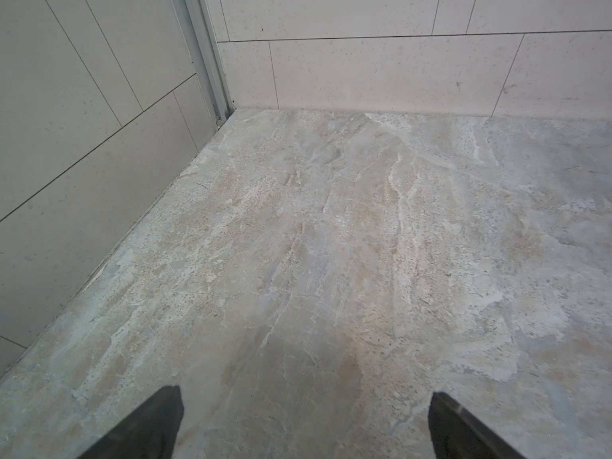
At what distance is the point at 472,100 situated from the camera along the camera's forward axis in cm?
37.1

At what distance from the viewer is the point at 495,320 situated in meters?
0.174

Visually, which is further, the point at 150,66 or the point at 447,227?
the point at 150,66

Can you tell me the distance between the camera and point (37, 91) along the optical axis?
240 millimetres

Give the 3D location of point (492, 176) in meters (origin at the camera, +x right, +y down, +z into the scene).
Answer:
(0.185, -0.048, 0.268)

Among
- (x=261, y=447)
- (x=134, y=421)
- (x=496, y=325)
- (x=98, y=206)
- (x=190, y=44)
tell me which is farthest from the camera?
(x=190, y=44)

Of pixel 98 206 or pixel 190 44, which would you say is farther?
pixel 190 44

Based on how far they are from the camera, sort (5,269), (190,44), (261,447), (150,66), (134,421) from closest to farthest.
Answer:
(134,421), (261,447), (5,269), (150,66), (190,44)

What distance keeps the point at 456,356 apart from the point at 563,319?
0.252 ft

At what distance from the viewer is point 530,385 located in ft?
0.486

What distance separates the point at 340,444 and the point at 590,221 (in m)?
0.257

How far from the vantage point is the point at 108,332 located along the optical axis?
0.195 meters

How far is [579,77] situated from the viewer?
0.330 meters

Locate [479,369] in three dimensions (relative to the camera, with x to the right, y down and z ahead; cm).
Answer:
(10.4, 7.8, 15.6)

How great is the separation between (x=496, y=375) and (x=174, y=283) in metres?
0.232

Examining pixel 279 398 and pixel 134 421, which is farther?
pixel 279 398

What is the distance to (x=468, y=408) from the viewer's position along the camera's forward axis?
0.470ft

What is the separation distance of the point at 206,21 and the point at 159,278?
0.353 meters

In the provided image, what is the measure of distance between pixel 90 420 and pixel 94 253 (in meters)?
0.188

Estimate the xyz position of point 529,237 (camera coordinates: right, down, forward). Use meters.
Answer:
(0.180, 0.007, 0.216)

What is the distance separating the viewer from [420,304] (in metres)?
0.186

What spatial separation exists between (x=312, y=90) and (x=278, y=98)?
5.9 centimetres

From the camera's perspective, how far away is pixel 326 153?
322mm
